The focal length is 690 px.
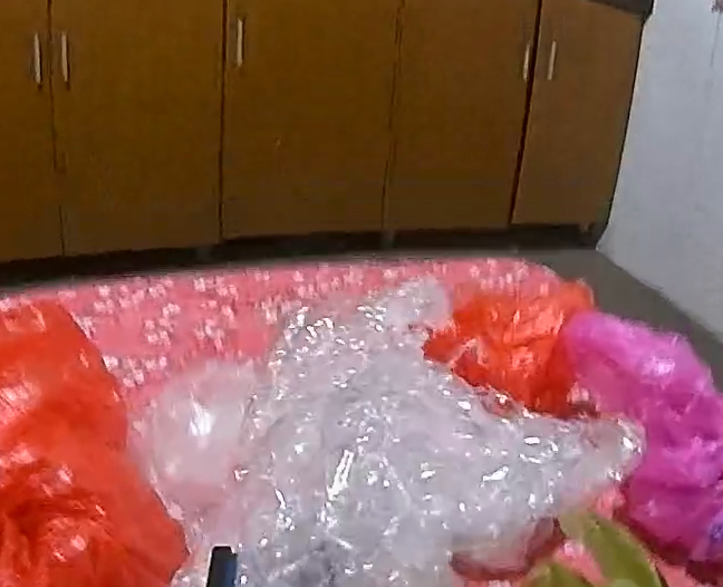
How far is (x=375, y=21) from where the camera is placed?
60.20 inches

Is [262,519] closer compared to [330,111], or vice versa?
[262,519]

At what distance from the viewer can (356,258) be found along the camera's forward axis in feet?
5.769

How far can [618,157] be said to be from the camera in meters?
1.932

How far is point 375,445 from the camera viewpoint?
0.429 feet

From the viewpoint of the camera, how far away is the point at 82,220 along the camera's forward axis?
1.490 m

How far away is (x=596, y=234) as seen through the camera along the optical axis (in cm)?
206.3

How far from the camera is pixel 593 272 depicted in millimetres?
1894

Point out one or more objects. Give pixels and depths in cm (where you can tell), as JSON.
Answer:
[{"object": "pink bag", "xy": [700, 440], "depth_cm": 25.1}, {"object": "red bag", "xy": [41, 496], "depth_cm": 13.8}, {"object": "clear wrap", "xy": [387, 451]}]

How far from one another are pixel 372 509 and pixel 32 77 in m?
1.468

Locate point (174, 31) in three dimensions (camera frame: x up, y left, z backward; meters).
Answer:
(0.579, 0.385, -1.384)

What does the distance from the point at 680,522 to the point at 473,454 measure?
160mm

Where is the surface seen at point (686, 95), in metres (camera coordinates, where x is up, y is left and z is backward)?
(0.554, -0.881, -1.661)

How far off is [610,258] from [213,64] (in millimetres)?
1280

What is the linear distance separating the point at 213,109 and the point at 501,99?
733 millimetres

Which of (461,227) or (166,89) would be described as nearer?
(166,89)

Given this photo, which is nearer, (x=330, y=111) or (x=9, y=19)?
(x=9, y=19)

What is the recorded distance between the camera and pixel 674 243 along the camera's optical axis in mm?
1766
